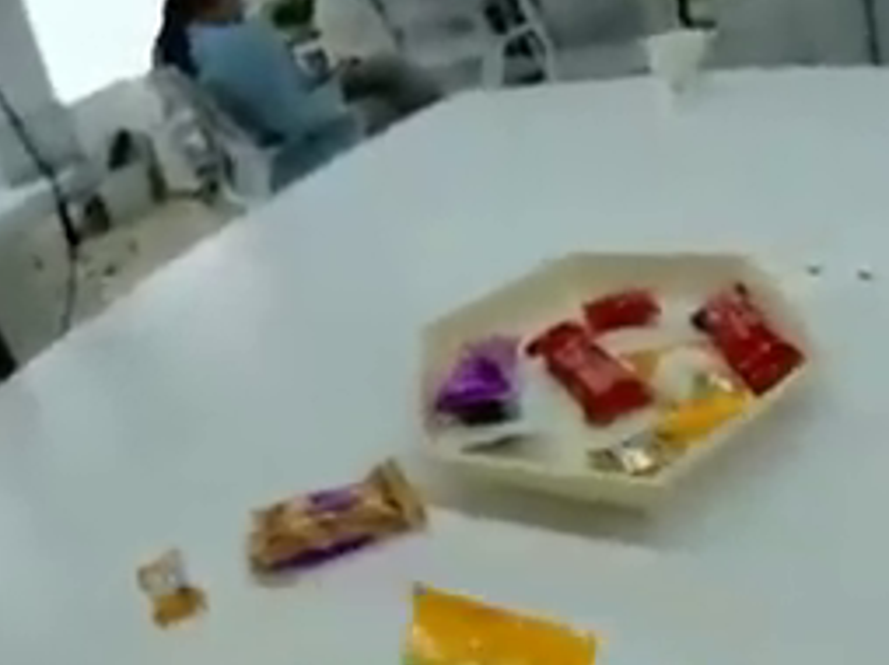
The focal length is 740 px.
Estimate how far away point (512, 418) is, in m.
0.348
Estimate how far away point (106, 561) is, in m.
0.358
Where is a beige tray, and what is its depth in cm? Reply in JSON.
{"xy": [537, 299], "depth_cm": 40.6}
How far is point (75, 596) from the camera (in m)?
0.338
